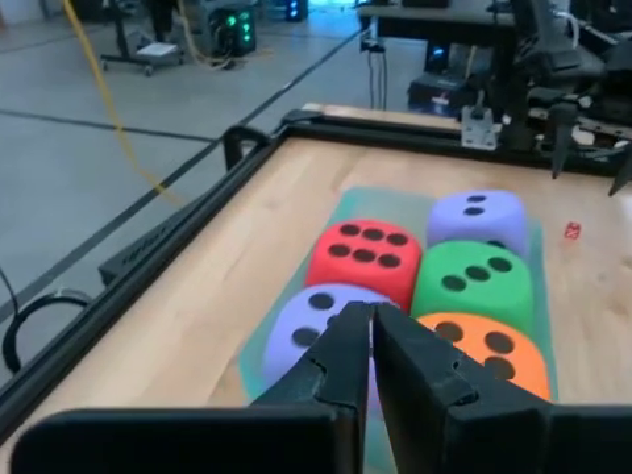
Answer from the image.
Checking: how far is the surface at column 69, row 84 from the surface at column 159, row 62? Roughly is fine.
It's about 31 inches.
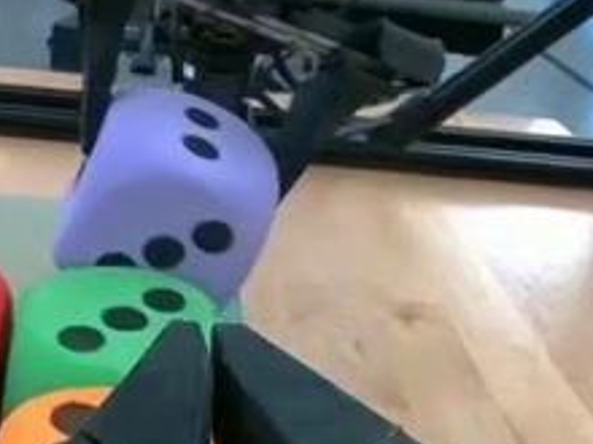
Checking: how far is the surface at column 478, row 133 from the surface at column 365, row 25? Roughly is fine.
It's about 17 inches.
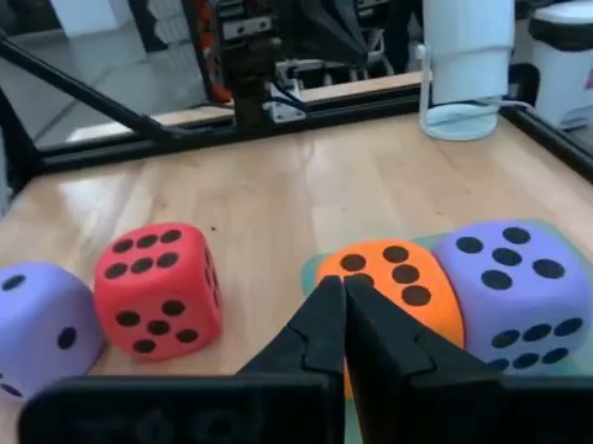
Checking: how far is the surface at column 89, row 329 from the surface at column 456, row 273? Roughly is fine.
It's about 11 inches.
